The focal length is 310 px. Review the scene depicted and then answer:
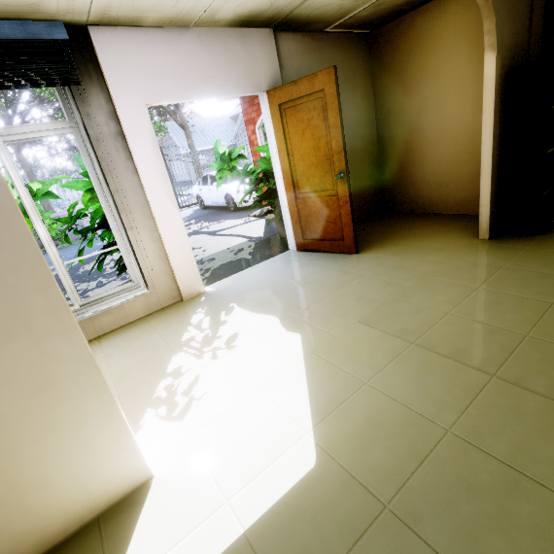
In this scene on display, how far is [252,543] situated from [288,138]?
3.85 meters

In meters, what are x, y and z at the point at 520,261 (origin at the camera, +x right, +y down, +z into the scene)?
(2.30, -0.14, 2.93)

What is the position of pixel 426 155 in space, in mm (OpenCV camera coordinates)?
(2254, -1845, 4652)

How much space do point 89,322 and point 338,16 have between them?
4.57 metres

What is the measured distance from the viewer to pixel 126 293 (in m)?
3.35

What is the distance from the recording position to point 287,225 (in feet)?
14.9

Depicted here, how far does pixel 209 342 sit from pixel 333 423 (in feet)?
4.55

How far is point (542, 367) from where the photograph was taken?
1773 millimetres

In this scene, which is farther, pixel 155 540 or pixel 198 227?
pixel 198 227

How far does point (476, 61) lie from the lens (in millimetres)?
3737

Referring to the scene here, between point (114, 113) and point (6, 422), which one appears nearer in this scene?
point (6, 422)

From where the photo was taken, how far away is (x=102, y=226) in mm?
3951

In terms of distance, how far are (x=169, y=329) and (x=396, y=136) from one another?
4.44m

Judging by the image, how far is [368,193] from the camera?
17.5ft

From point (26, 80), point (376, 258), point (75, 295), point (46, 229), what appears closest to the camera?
point (26, 80)

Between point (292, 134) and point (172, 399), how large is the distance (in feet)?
10.6

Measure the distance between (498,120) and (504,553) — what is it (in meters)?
3.57

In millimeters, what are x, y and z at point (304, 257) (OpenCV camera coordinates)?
(381, -276, 4267)

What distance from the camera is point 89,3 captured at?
94.0 inches

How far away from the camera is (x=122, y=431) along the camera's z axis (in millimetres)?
1503

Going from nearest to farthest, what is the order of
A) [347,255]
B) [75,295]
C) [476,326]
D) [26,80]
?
[476,326] < [26,80] < [75,295] < [347,255]

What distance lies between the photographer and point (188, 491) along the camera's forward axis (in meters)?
1.54
